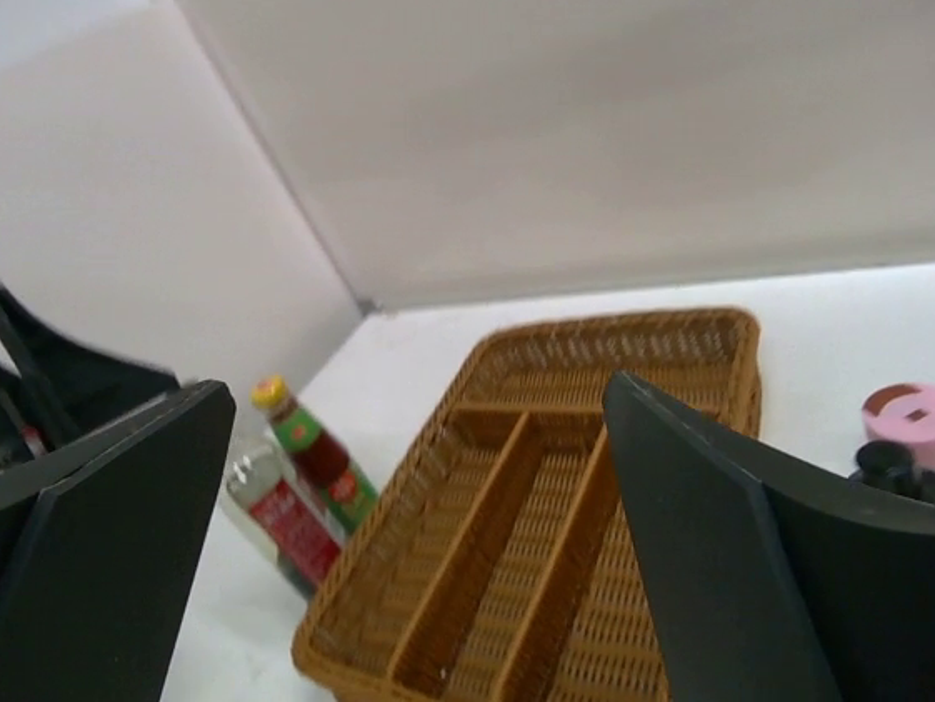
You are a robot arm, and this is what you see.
Q: Is the brown wicker divided tray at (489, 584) left or right of the gripper, and by how much?
1. right: 0.05 m 2. left: 0.05 m
A: 1
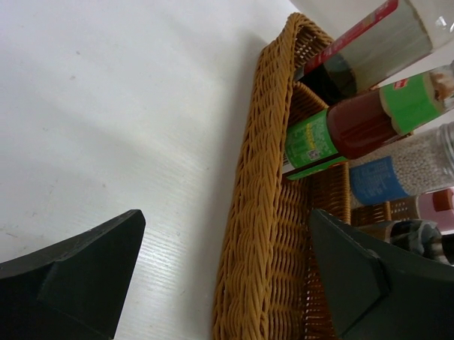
Q: Is the blue label left or right of the gripper, and by how much?
1. left: 0.15 m 2. right: 0.15 m
A: 2
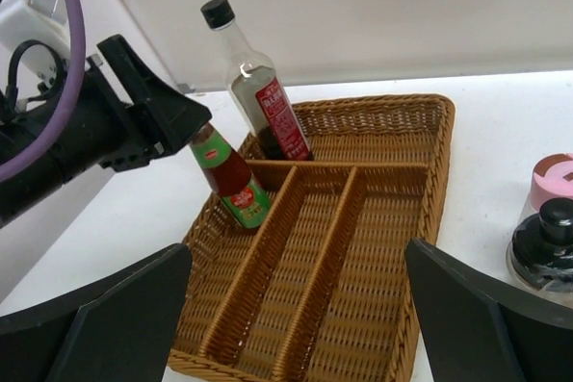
Q: Is the pink-lidded jar left or right of the gripper, and by how much?
1. left: 0.21 m 2. right: 0.21 m
A: 2
